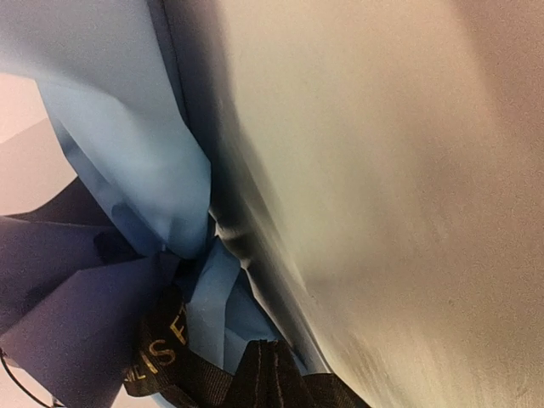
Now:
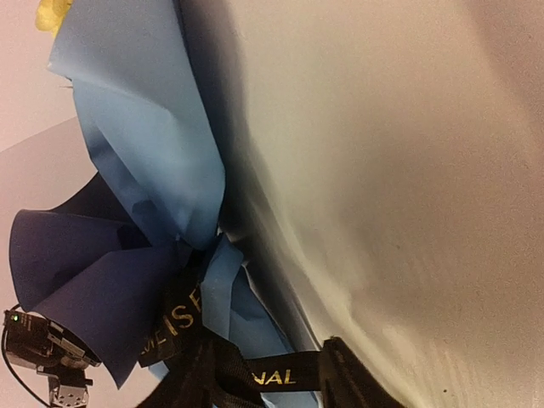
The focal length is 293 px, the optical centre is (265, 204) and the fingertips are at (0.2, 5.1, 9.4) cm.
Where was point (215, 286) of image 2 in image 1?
[205, 306]
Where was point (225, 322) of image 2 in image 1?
[219, 347]
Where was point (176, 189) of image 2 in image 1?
[149, 195]
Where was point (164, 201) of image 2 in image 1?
[138, 207]
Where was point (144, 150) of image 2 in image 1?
[107, 151]
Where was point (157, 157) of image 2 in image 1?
[123, 159]
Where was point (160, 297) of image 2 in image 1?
[137, 328]
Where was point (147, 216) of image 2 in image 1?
[127, 220]
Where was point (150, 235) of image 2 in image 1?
[133, 240]
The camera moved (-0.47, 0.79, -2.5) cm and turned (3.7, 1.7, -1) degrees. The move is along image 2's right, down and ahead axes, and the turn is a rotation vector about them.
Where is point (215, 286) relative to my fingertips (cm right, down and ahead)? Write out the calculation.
In image 1: (205, 306)
Lens distortion: small
Corrected for the turn = (205, 306) rotated by (-3.7, -1.7, 1) degrees = (192, 327)
Shift in y = 327 − 286 = 41 px
Pixels from centre = 327 − 204 = 123 px
Depth = (focal length × move down − pixels from centre × move ahead) / shift = (293 × 0.79 − 123 × (-2.5)) / 41 = (231.47 − (-307.5)) / 41 = 538.97 / 41 = 13.1 cm
Right of the camera = (x − centre x) × depth / focal length = (215 − 265) × 13.1 / 293 = -2.2 cm
Down from the camera = (y − centre y) × depth / focal length = (286 − 204) × 13.1 / 293 = 3.7 cm
Offset = (right, down, depth) − fingertips = (-2.2, 3.7, 13.1) − (0.2, 5.1, 9.4) = (-2.4, -1.4, 3.7) cm
Between the fingers? no
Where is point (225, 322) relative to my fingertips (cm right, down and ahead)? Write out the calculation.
In image 1: (219, 347)
Lens distortion: significant, but it mostly cancels in the depth
Corrected for the turn = (219, 347) rotated by (-3.7, -1.7, 1) degrees = (206, 371)
Shift in y = 371 − 322 = 49 px
Pixels from centre = 371 − 204 = 167 px
Depth = (focal length × move down − pixels from centre × move ahead) / shift = (293 × 0.79 − 167 × (-2.5)) / 49 = (231.47 − (-417.5)) / 49 = 648.97 / 49 = 13.2 cm
Right of the camera ≈ -1.9 cm
Down from the camera ≈ 5.6 cm
Offset = (right, down, depth) − fingertips = (-1.9, 5.6, 13.2) − (0.2, 5.1, 9.4) = (-2.1, 0.5, 3.8) cm
Between the fingers? no
